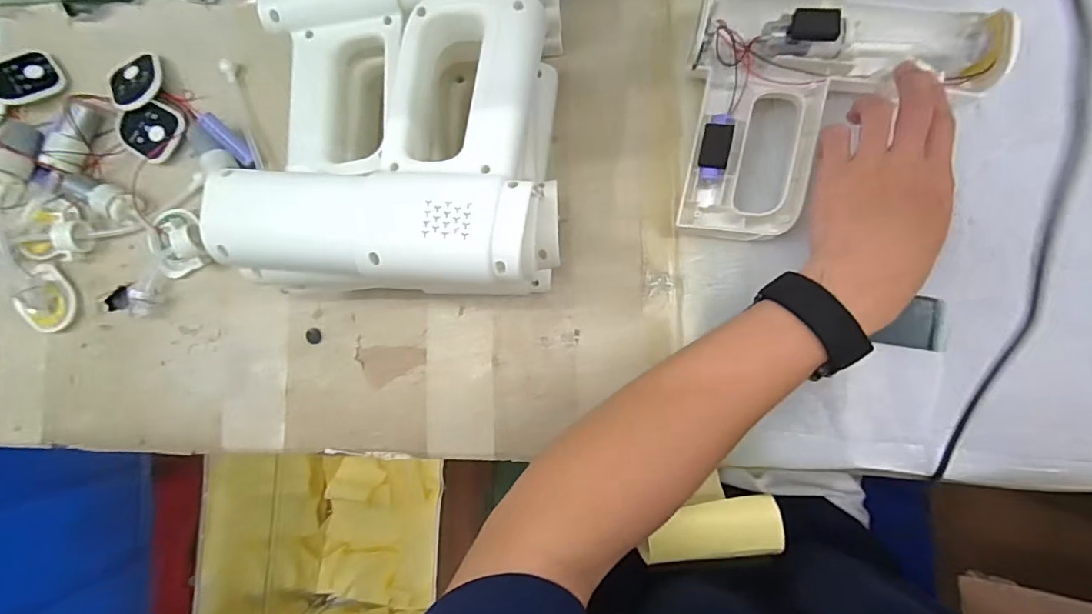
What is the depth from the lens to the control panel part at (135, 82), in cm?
44.1
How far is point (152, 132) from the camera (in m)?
0.43
